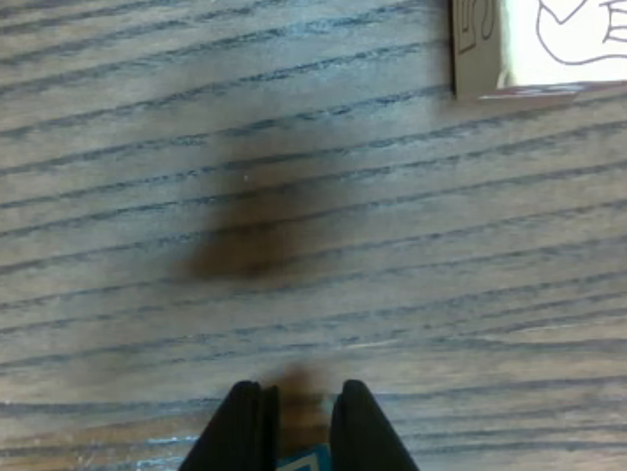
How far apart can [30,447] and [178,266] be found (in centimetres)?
5.6

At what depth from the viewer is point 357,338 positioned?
0.447 feet

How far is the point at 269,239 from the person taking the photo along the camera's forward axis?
5.17 inches

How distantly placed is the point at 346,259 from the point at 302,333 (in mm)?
20

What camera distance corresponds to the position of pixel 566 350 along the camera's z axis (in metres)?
0.141

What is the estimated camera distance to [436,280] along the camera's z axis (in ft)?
0.446

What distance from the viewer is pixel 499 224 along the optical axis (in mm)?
135

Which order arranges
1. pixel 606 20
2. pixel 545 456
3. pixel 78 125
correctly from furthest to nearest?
1. pixel 545 456
2. pixel 78 125
3. pixel 606 20

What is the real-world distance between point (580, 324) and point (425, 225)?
45 millimetres

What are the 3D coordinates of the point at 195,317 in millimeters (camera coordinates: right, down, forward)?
(-27, 19, 132)

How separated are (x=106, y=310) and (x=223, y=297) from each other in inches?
1.07

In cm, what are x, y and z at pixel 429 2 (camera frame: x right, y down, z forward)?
(2.6, -5.2, 12.7)

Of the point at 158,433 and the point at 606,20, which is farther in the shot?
the point at 158,433

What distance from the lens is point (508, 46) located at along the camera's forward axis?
0.101 m

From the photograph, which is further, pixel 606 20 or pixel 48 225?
pixel 48 225

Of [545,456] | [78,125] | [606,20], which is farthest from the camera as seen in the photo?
[545,456]

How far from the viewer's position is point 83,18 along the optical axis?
121 millimetres

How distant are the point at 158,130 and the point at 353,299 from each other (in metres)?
0.059

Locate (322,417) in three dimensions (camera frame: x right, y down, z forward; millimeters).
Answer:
(2, 43, 138)

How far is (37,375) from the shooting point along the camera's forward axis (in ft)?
0.429

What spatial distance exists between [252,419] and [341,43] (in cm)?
8.4

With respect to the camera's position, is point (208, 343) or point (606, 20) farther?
point (208, 343)

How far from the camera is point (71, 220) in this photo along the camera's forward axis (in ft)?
0.415
